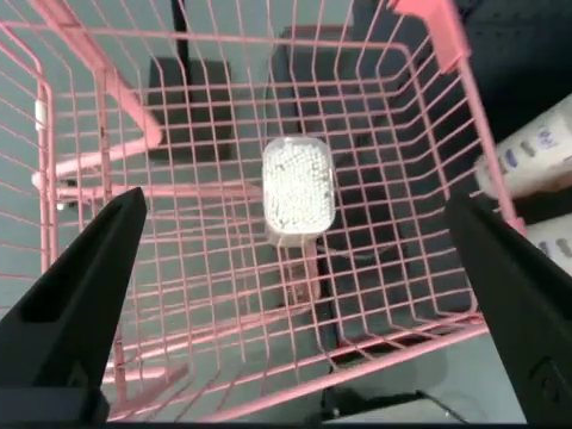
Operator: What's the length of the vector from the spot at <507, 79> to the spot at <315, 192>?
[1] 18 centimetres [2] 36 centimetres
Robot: 2
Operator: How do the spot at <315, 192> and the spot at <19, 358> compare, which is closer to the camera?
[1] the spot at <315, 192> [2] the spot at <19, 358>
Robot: 2
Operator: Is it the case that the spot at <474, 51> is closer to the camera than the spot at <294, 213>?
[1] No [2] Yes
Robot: 1
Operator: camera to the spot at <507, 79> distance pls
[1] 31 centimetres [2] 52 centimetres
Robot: 2
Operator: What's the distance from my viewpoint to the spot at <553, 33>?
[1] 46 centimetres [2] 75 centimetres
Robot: 1
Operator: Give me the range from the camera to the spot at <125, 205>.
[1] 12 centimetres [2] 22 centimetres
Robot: 1
